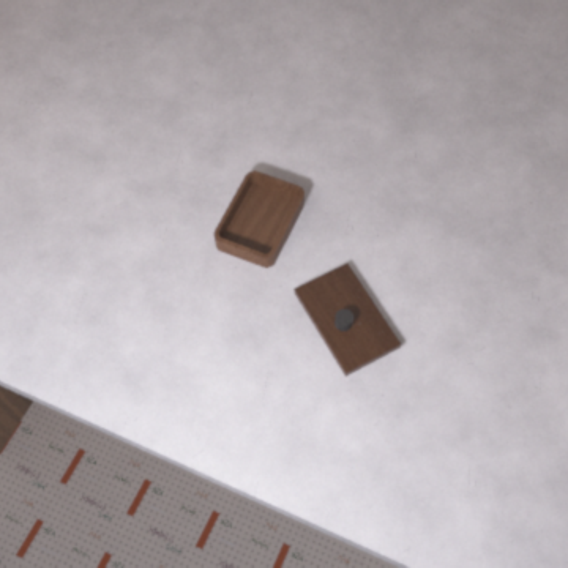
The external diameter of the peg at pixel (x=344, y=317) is 0.021 meters.
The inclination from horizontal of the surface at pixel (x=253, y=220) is 0 deg.
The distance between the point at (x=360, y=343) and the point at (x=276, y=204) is 0.220 meters.
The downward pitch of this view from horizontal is 62 deg.
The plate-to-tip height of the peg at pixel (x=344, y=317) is 0.016 meters.
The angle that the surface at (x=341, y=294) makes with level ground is 0 deg.
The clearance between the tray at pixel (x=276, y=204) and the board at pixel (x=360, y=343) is 0.045 meters.
